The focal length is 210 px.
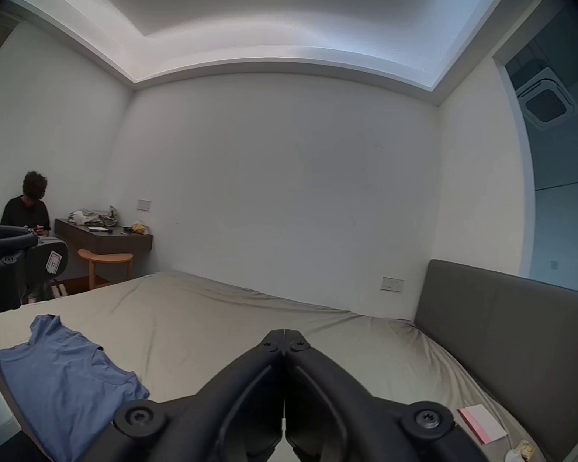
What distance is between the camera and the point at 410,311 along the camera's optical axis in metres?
1.36

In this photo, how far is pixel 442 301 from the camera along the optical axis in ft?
3.40

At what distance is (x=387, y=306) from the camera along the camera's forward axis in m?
1.39

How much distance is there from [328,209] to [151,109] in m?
2.11

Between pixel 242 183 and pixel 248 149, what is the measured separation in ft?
0.93

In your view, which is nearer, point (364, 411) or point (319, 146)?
point (364, 411)

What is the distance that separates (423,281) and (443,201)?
63.1 cm

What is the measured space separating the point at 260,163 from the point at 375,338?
1406 mm

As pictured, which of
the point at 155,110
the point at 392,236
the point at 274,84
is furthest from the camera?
the point at 155,110

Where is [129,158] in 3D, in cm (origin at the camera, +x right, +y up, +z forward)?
(-164.9, 78.2, 168.9)

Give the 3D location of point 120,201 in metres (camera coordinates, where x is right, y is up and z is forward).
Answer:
(-1.721, 0.335, 1.685)

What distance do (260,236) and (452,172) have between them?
1.53 meters

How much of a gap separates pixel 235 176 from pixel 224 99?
0.77 metres

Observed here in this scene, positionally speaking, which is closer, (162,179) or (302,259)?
(302,259)

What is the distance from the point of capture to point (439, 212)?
1.35m

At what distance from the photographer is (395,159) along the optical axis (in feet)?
4.64

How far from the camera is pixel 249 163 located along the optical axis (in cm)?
153.5

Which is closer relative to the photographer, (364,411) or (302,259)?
(364,411)

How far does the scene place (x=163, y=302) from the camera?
957 millimetres

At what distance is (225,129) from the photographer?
61.77 inches

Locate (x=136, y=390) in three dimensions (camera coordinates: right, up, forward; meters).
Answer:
(-0.418, -0.428, 0.352)

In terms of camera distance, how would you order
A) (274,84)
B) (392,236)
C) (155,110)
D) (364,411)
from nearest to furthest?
1. (364,411)
2. (392,236)
3. (274,84)
4. (155,110)

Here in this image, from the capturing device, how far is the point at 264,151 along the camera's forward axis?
1.52m
